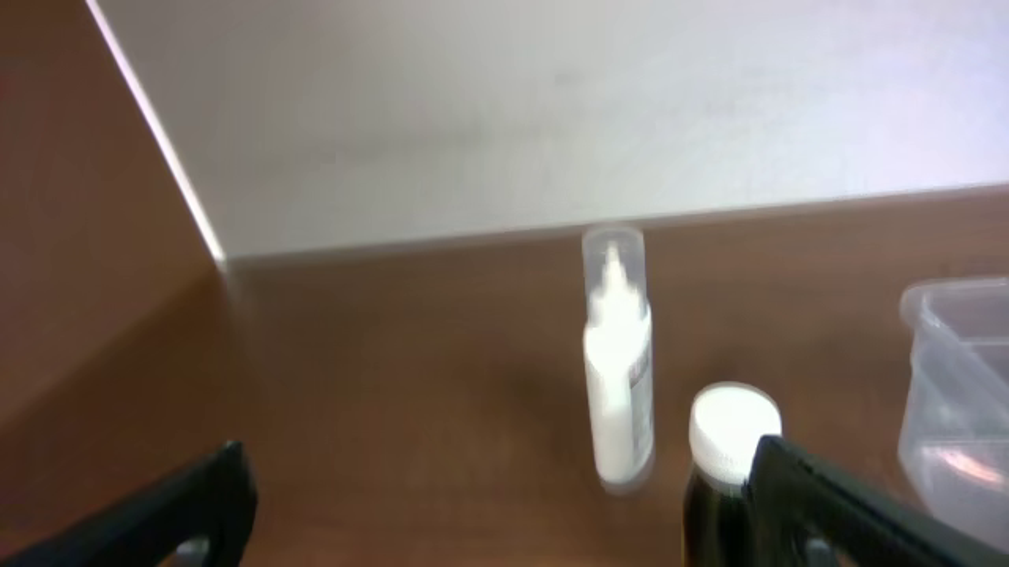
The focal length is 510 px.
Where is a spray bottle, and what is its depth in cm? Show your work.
Pixel: (620, 370)
Endpoints: (585, 361), (651, 359)
Size in the image = sqrt((651 - 585)^2 + (361 - 359)^2) = 66 px
True size ≈ 3.3 cm
Distance from the camera = focal length * true size / size in the image = 510 * 3.3 / 66 = 25.5 cm
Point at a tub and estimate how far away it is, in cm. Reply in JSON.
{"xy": [962, 392], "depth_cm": 21.1}
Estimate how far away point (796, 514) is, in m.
0.080
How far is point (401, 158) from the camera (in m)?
0.636
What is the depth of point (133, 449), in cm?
40.4
